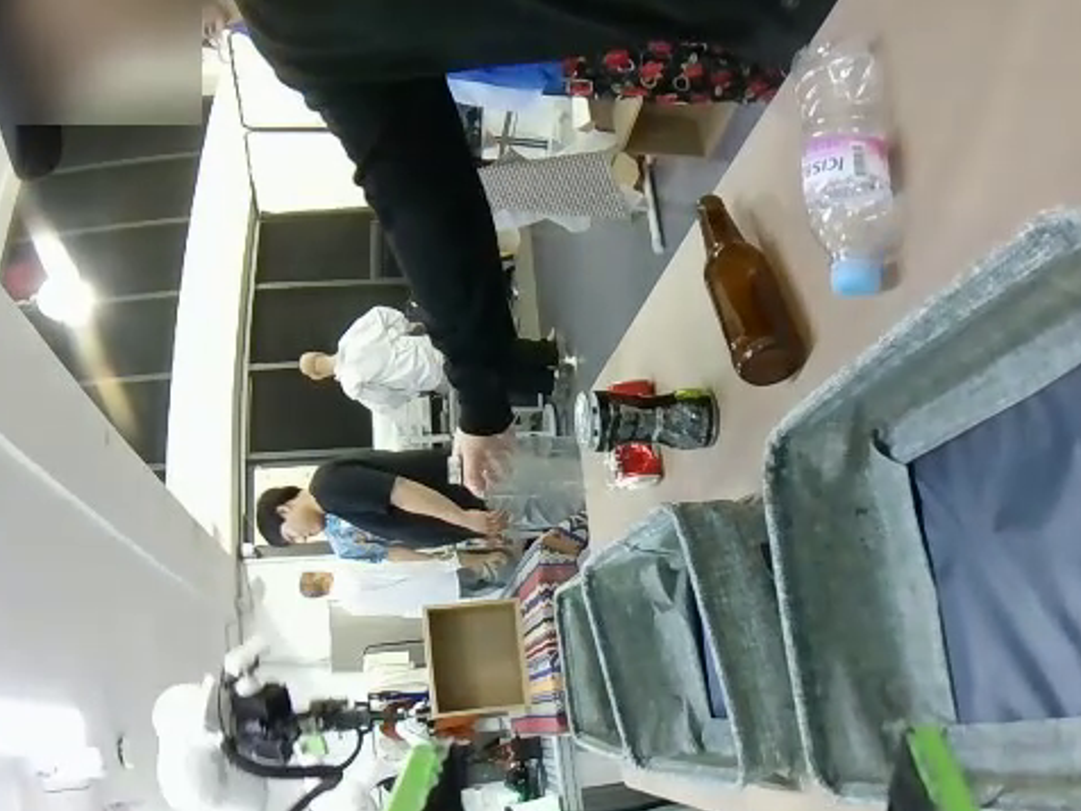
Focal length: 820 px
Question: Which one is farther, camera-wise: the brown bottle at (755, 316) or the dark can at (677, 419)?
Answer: the dark can

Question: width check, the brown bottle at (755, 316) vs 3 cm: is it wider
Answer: yes

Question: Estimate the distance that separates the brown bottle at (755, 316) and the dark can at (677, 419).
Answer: 18.4 cm

